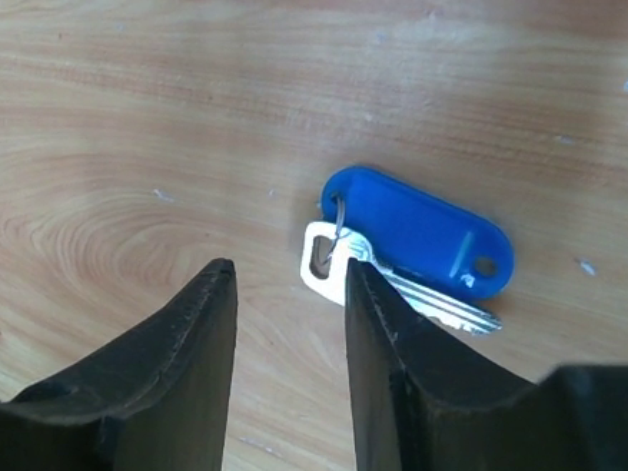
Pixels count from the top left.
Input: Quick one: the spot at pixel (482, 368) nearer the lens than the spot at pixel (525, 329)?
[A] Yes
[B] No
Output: A
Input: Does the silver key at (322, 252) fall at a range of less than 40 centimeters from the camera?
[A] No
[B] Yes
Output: B
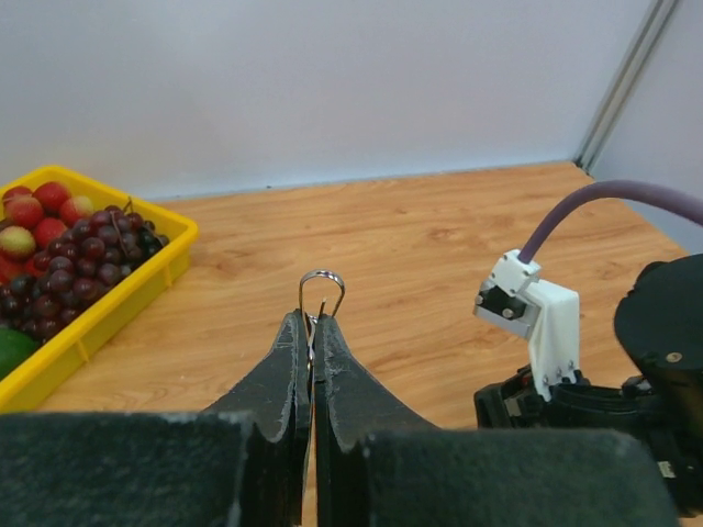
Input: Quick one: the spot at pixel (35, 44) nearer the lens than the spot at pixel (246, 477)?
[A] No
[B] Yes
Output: A
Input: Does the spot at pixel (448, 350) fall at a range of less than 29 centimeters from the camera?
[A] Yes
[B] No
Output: B
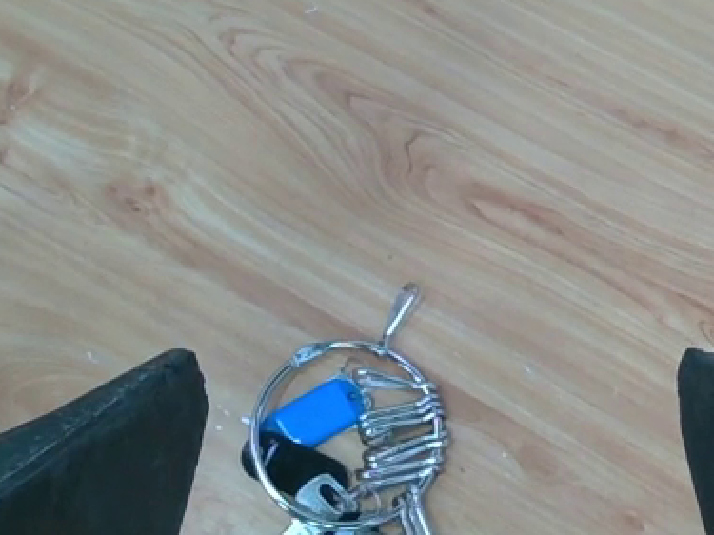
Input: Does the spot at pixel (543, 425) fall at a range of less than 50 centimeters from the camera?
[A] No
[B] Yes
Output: B
